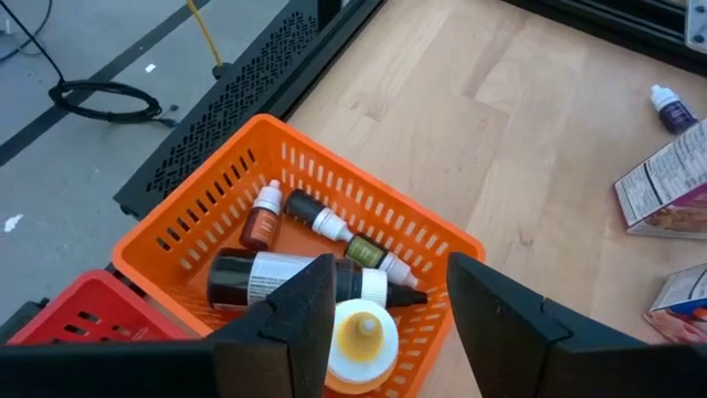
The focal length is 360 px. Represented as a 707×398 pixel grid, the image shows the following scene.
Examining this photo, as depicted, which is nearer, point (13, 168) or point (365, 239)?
point (365, 239)

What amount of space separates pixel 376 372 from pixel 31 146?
5.026 feet

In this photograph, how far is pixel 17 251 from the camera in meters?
1.021

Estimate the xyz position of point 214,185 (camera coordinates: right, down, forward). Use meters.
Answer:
(-0.081, -0.010, 0.204)

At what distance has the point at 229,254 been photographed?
0.638 feet

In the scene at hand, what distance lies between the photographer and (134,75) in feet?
4.377

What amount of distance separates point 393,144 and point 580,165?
0.501ft

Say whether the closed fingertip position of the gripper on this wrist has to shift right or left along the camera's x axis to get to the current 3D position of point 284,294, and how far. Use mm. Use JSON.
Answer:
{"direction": "left", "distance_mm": 26}

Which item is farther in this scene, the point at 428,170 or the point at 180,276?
the point at 428,170

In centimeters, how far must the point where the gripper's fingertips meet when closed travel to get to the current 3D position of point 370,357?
3.2

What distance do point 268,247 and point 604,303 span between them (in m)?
0.222

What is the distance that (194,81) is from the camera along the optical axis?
1345 millimetres

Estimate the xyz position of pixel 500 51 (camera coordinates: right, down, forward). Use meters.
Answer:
(0.139, -0.146, 0.342)

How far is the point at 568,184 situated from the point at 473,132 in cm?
8.3

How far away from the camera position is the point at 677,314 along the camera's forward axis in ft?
0.691

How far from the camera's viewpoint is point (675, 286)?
0.747 ft

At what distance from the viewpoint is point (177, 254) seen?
0.652ft

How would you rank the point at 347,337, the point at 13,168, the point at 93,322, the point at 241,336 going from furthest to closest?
1. the point at 13,168
2. the point at 93,322
3. the point at 347,337
4. the point at 241,336

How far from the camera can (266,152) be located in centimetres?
22.6

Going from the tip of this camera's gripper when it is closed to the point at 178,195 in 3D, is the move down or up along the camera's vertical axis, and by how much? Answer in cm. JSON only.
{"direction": "up", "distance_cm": 2.3}

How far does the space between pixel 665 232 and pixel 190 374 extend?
0.320 m

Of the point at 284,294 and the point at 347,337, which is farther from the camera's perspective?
the point at 347,337

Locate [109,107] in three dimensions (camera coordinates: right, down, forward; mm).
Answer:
(-866, -333, 1244)

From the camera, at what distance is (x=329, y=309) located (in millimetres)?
92

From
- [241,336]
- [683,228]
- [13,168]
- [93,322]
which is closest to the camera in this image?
[241,336]

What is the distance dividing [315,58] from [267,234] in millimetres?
158

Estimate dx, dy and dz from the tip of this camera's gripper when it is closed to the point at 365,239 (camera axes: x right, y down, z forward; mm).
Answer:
(-5, 3, 110)
